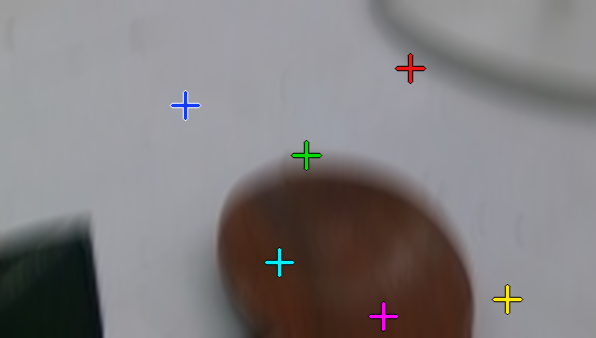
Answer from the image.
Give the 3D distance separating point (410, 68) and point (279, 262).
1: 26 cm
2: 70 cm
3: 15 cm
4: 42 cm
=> 3
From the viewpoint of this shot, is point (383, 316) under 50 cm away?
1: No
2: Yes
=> 2
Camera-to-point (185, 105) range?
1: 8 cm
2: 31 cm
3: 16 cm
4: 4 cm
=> 2
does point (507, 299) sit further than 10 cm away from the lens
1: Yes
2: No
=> 1
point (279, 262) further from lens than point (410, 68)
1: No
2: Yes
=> 1
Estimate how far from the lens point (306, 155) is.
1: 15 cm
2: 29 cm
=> 2
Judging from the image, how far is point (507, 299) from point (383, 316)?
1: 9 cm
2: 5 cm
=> 2
